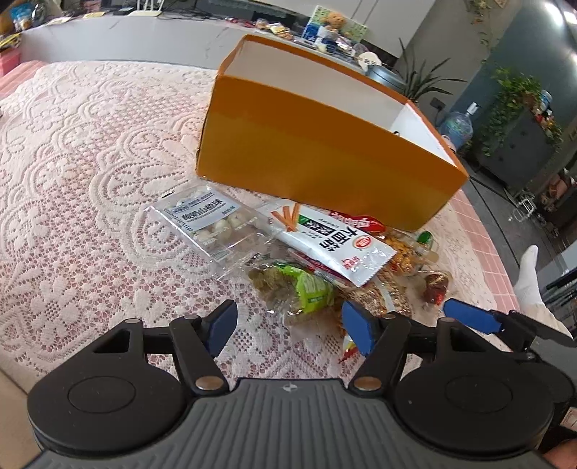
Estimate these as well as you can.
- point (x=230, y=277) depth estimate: 217 millimeters
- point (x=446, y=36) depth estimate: 1387 millimeters
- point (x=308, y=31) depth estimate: 1406 millimeters
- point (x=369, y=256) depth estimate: 205 millimeters
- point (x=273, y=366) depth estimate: 187 millimeters
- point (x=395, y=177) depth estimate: 266 millimeters
